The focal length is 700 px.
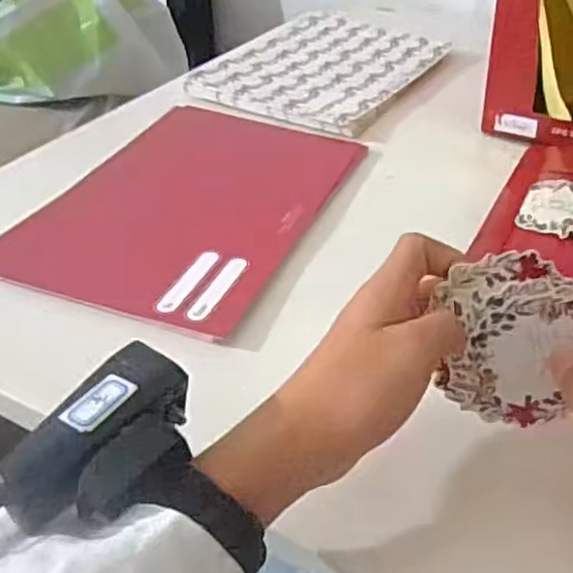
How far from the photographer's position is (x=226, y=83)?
0.658 m

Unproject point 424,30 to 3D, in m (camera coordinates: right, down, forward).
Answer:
(0.183, -0.338, 0.909)

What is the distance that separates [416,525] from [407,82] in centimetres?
48.1

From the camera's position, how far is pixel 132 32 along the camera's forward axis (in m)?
0.862

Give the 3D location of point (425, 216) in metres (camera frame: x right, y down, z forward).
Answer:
(0.099, -0.050, 0.488)

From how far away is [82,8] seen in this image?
2.751ft

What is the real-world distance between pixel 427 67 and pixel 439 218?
296 millimetres

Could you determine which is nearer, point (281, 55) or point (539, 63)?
point (539, 63)

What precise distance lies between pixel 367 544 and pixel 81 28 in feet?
2.425

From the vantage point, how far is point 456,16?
872 millimetres

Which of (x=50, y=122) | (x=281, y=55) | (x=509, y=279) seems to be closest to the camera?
(x=509, y=279)

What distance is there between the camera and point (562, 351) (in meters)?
0.314

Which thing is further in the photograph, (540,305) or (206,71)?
(206,71)

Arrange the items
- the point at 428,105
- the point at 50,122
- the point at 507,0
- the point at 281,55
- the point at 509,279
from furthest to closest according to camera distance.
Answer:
the point at 50,122 > the point at 281,55 > the point at 428,105 > the point at 507,0 > the point at 509,279

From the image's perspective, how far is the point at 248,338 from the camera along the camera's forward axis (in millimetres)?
403

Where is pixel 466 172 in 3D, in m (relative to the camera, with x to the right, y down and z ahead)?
(0.142, -0.090, 0.542)

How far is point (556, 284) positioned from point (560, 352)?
3.5 centimetres

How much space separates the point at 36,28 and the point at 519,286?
724mm

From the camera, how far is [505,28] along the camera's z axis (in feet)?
1.817

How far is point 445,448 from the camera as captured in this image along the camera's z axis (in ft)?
1.100

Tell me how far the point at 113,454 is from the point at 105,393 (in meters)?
0.022

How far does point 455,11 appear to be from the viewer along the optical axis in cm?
87.0

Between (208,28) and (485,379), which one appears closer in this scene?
(485,379)
